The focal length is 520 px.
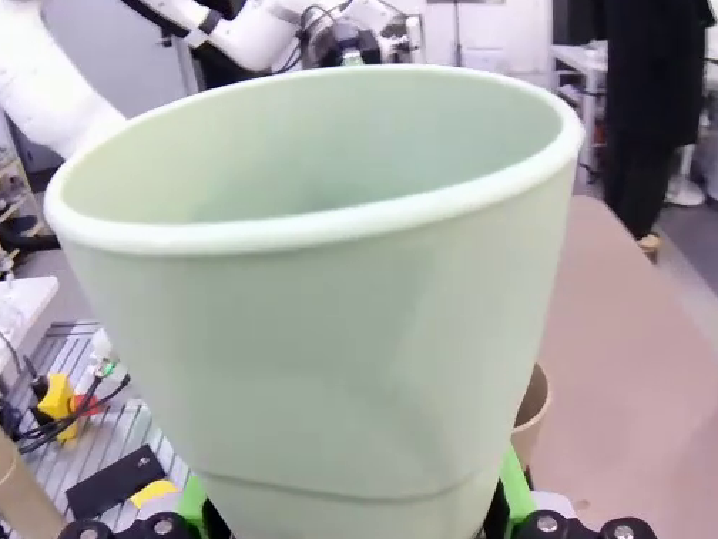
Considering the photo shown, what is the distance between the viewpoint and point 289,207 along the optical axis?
0.395 feet

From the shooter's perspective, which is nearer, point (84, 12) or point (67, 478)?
point (67, 478)

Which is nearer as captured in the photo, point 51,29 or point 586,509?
point 586,509

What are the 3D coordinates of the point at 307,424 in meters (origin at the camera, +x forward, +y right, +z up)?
(0.065, -0.007, -0.020)

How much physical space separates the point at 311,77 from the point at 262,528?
0.305ft

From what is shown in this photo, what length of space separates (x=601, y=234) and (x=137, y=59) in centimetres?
384.0

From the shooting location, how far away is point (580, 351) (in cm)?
55.9

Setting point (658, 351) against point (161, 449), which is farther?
point (161, 449)

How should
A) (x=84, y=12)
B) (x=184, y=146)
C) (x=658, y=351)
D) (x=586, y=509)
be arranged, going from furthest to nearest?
(x=84, y=12), (x=658, y=351), (x=586, y=509), (x=184, y=146)

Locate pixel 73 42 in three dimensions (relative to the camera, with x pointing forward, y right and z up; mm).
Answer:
(3392, -2234, 1836)

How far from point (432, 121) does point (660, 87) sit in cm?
209.1

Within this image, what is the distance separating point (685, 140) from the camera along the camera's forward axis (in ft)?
5.890

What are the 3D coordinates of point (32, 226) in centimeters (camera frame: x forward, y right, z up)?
(294.4, -215.2, 32.2)

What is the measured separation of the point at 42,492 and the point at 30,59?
21.49 inches

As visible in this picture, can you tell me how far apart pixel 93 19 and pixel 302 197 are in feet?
14.016

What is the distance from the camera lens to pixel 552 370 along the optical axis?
0.540 meters

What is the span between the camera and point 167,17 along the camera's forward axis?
2.172 feet

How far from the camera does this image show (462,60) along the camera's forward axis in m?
3.846

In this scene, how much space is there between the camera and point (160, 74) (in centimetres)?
364.9

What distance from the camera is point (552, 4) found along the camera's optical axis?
3604mm

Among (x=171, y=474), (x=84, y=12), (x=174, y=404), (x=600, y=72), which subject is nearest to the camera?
(x=174, y=404)

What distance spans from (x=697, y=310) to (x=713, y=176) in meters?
1.200

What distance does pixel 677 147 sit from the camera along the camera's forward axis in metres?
1.822
